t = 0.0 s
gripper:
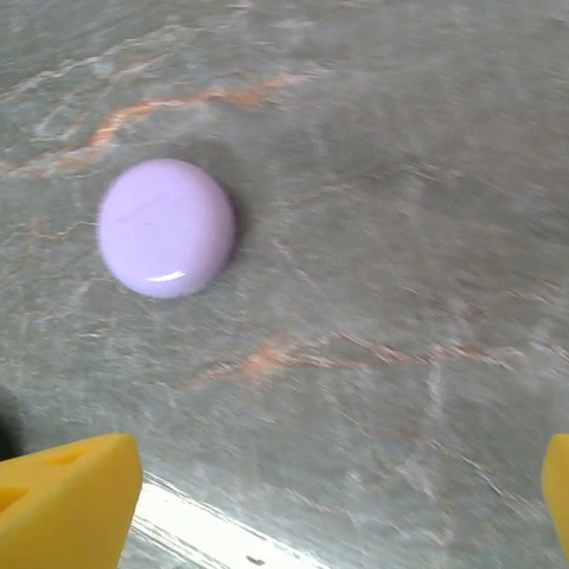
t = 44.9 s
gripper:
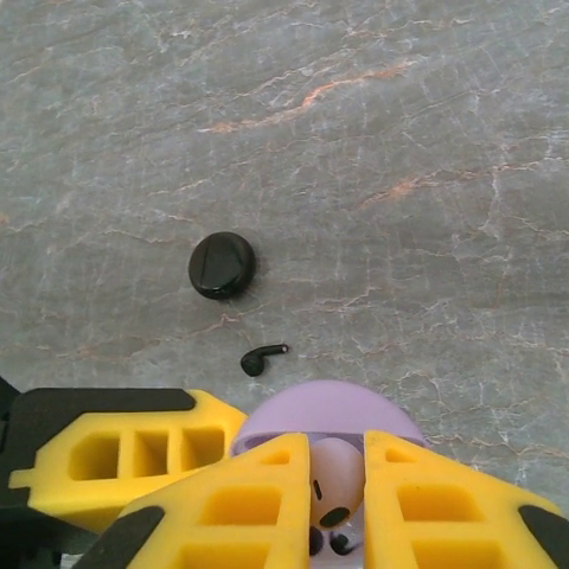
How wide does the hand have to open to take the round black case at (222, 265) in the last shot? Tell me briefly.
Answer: The round black case at (222, 265) in the last shot: about 4.8 centimeters.
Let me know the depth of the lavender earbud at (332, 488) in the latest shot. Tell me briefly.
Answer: Depth: 9.0 centimeters.
